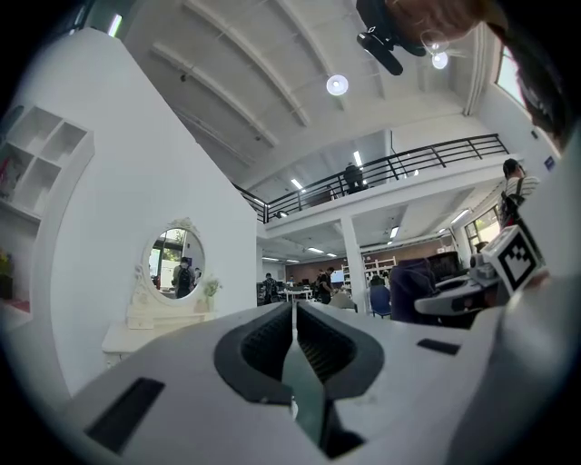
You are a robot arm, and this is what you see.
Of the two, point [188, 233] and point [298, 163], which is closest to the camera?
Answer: point [188, 233]
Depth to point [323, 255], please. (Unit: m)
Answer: approx. 6.88 meters
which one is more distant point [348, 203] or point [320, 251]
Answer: point [320, 251]
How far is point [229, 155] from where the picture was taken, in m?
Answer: approx. 4.96 meters
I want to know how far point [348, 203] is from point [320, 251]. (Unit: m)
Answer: approx. 3.71 meters
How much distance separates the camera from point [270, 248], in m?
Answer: approx. 5.97 meters
